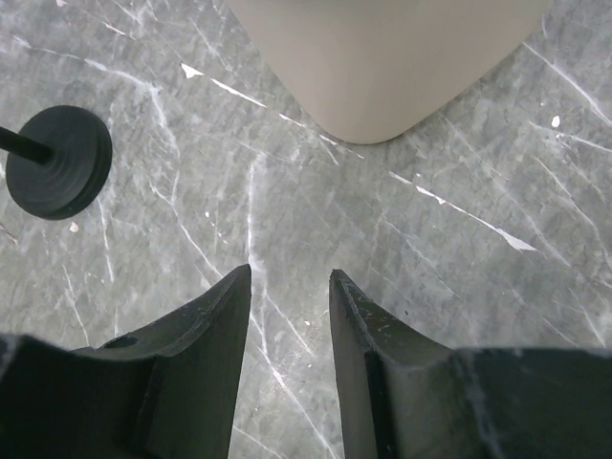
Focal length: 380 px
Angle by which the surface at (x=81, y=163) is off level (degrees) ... 8
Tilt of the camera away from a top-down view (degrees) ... 18
